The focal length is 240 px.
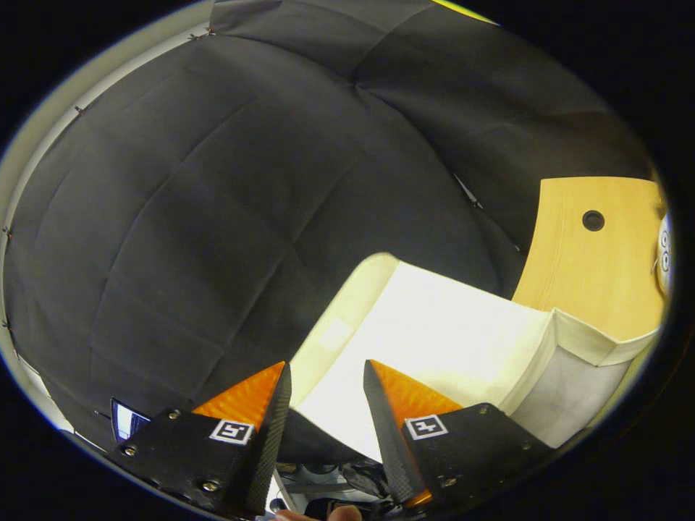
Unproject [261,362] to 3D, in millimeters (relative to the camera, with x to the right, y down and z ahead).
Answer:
(-243, 340, 595)

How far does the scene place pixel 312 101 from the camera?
56.6 centimetres

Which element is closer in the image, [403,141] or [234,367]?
[234,367]

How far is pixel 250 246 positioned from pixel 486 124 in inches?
29.47

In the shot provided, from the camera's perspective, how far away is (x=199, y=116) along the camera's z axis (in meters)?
0.486

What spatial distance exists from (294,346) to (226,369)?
224mm

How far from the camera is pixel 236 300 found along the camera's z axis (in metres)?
0.568

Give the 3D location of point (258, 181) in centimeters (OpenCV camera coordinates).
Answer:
(-23.3, -24.6, 57.7)

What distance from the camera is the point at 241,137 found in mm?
542

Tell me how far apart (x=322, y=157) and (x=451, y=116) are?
411 millimetres

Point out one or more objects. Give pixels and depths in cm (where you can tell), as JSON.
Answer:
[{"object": "storage box", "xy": [572, 391]}, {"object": "wooden table", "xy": [586, 267]}, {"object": "black cloth wall", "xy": [181, 202], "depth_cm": 49.8}]

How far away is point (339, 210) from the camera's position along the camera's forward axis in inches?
25.51

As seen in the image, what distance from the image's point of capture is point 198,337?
0.524 meters

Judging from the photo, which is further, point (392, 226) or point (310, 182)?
point (392, 226)

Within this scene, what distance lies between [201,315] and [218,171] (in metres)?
0.451

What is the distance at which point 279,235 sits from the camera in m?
0.607

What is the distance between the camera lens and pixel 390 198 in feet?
2.231
